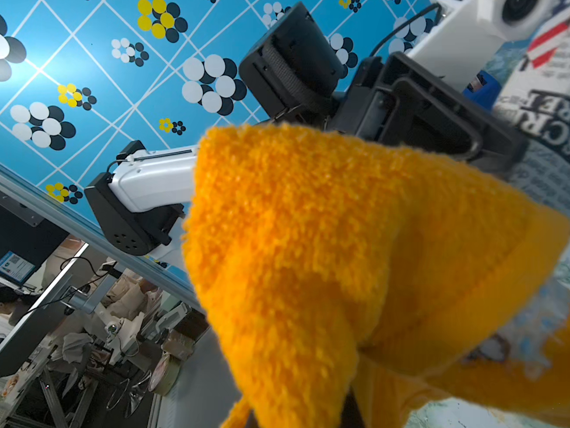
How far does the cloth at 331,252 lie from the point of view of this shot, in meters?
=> 0.057 metres
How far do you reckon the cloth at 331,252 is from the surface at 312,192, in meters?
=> 0.011 metres
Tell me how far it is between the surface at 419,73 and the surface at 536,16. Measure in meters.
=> 0.074 metres
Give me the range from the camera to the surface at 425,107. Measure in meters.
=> 0.134 metres
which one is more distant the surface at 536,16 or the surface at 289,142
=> the surface at 536,16
